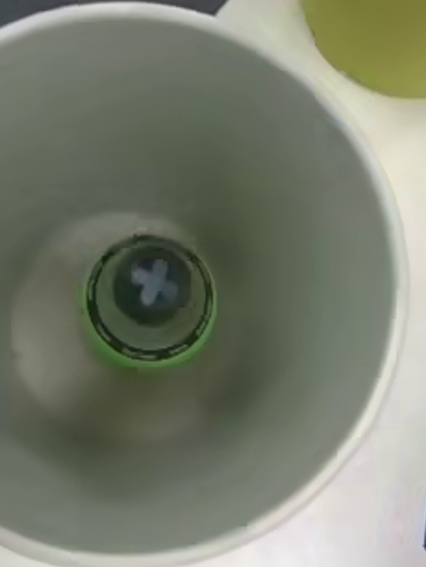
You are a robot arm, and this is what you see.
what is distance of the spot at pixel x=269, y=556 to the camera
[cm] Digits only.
47.1
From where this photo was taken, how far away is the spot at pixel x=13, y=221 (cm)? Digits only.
42.1
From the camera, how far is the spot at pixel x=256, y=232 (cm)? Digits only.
41.2
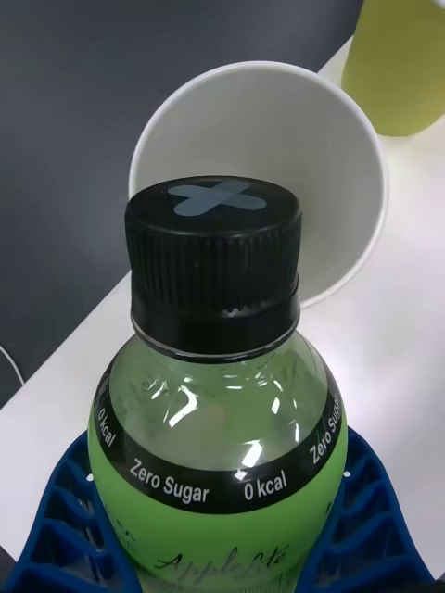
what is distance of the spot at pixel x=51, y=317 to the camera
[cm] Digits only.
123.4
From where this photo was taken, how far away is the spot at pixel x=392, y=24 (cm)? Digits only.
34.4
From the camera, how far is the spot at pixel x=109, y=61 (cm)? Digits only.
128.1
